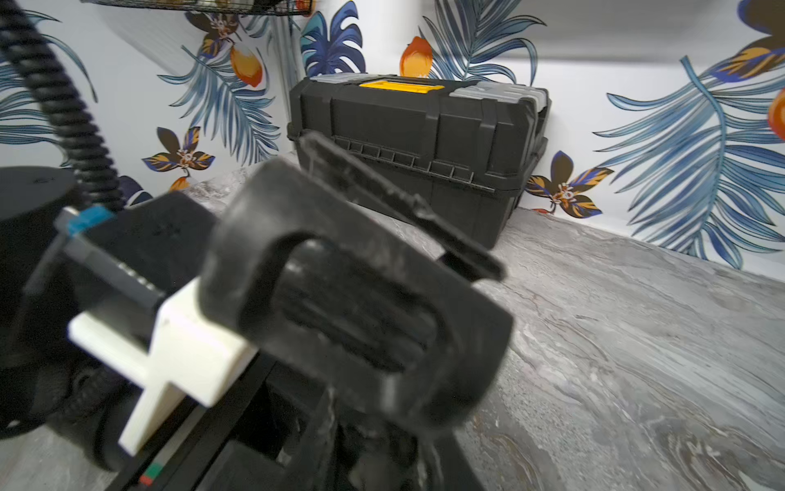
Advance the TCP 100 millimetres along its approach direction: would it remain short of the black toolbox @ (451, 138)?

yes

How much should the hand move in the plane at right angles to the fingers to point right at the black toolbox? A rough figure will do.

right 86 millimetres and up 40 millimetres

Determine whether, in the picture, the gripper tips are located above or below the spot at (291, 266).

below

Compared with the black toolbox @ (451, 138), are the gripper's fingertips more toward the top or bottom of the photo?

bottom

